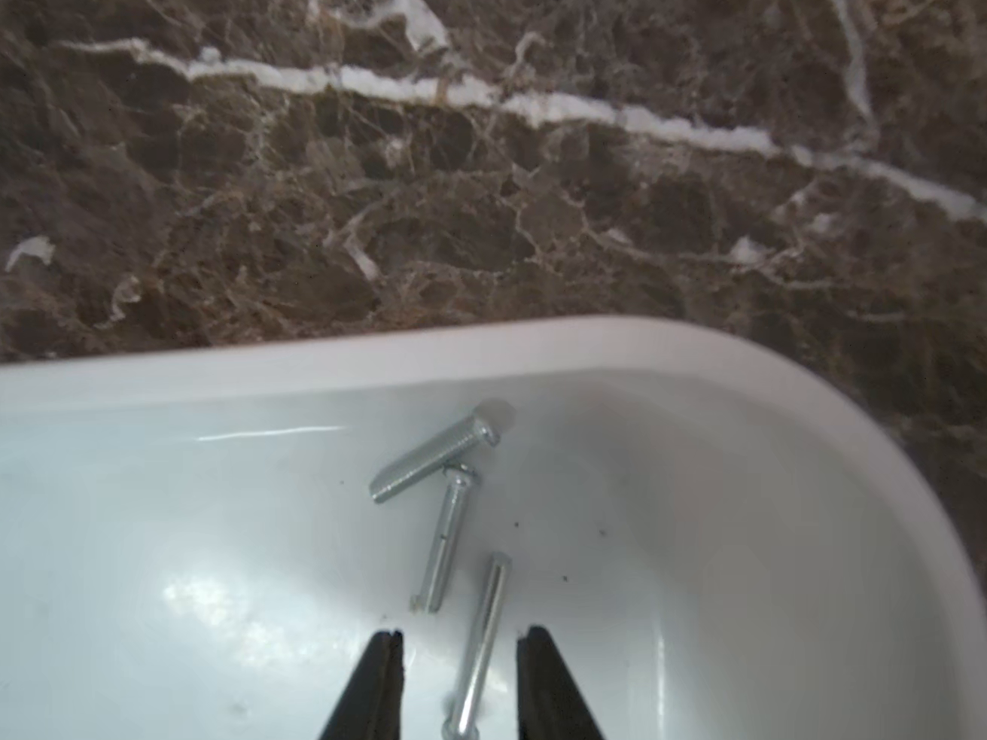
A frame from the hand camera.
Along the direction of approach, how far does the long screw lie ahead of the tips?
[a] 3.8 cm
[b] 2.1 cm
b
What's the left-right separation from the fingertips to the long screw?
0.6 cm to the right.
